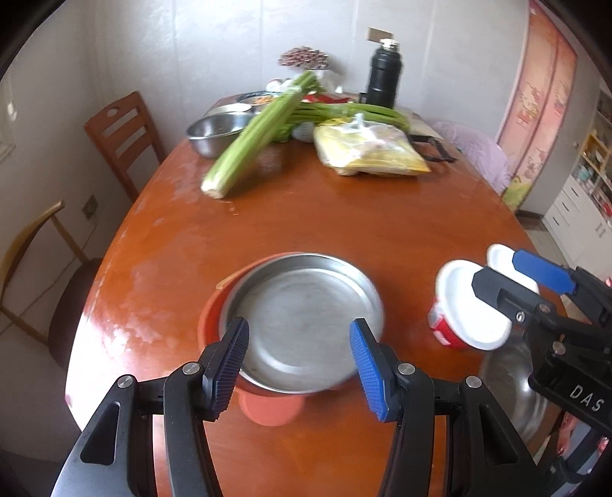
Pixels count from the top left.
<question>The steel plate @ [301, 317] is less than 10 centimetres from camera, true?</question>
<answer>No</answer>
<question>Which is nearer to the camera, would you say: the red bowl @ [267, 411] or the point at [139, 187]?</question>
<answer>The red bowl @ [267, 411]</answer>
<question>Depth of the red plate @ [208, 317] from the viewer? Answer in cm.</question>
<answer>20 centimetres</answer>
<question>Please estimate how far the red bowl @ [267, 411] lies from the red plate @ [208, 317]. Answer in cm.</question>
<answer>10 centimetres</answer>
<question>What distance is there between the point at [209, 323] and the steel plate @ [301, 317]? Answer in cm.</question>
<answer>9 centimetres</answer>
